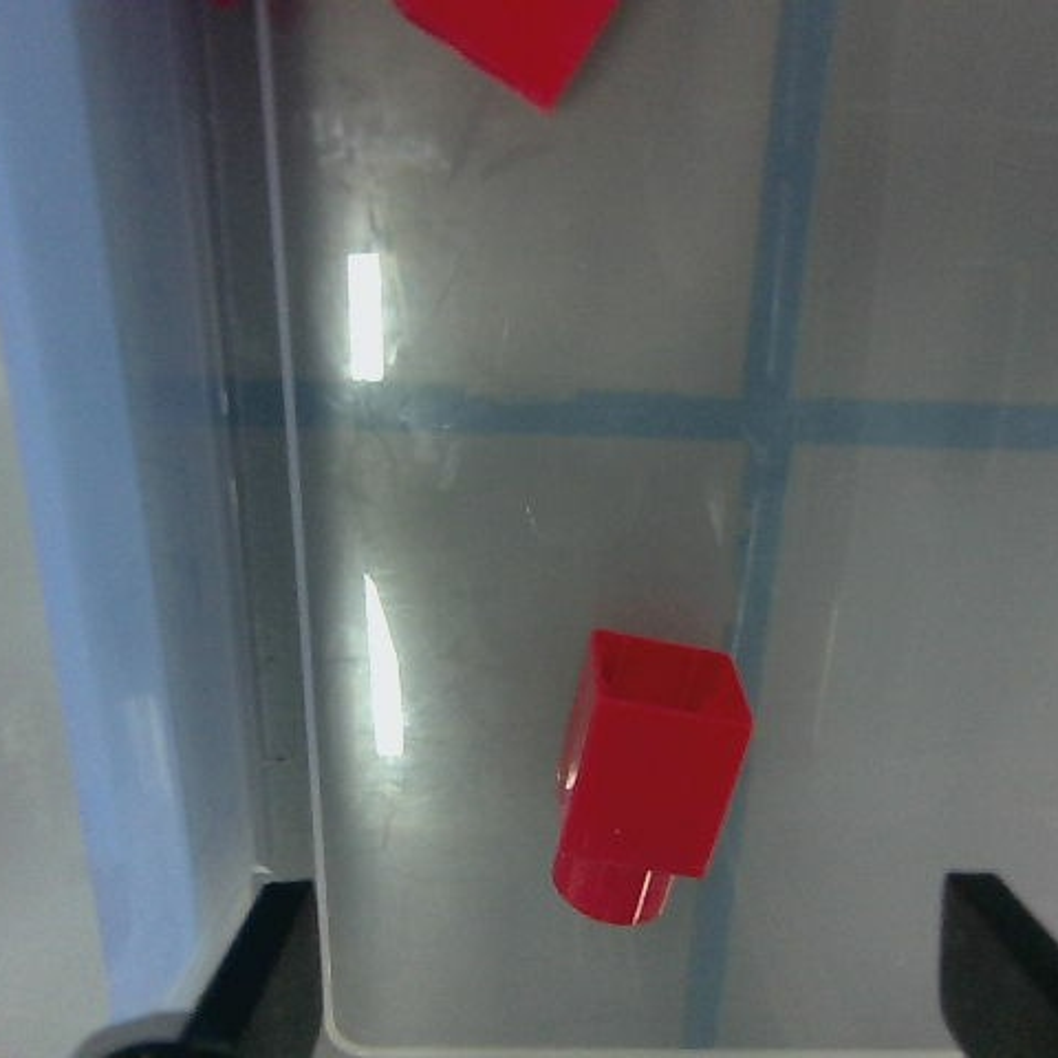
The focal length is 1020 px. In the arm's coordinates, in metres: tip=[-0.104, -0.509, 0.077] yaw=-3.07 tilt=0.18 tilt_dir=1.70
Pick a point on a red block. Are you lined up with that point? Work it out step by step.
Red block: pixel (653, 772)
Where the gripper would land: (607, 777)
Error right in the picture ≈ 0.009 m
Error up in the picture ≈ 0.000 m
Picture right, in the arm's axes = (cos(yaw), sin(yaw)) = (cos(-3.07), sin(-3.07)) = (-0.997, -0.072)
Picture up, in the arm's axes = (-sin(yaw), cos(yaw)) = (0.072, -0.997)
Move = error right × picture right + error up × picture up = 0.009 × (-0.997, -0.072) + 0.000 × (0.072, -0.997) = (-0.009, -0.001) m
Target = tip + move = (-0.104, -0.509) + (-0.009, -0.001) = (-0.113, -0.510) m
Distance to move = √((-0.009)² + (-0.001)²) = 0.009 m
Lined up (within 0.02 m)? 0.009 < 0.02, so yes
